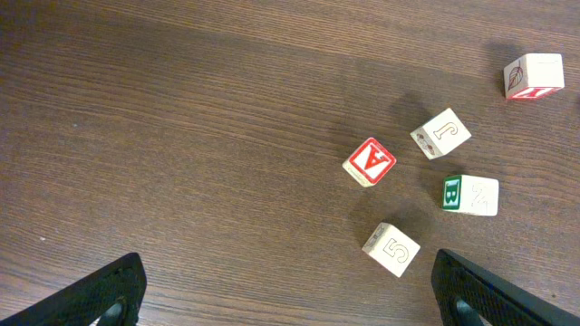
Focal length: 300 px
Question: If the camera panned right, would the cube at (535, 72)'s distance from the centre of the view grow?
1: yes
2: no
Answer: 2

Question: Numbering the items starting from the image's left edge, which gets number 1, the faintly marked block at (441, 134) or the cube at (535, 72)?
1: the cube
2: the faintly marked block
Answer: 2

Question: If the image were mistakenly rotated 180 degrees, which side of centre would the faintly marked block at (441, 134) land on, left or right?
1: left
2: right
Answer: 1

